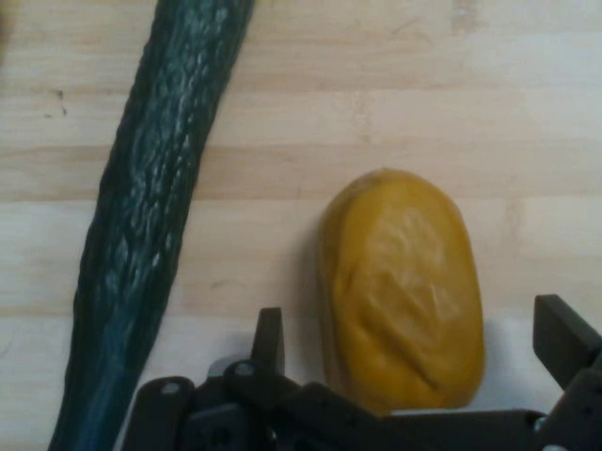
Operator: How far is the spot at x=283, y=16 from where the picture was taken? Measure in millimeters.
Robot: 242 millimeters
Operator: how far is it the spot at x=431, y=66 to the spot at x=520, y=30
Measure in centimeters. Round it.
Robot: 4 centimeters
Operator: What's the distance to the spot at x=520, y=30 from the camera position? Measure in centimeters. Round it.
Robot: 24 centimeters
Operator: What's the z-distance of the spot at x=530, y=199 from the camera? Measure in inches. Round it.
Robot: 9 inches
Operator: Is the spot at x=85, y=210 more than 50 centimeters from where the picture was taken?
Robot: no
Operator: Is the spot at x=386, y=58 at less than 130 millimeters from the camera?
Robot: no
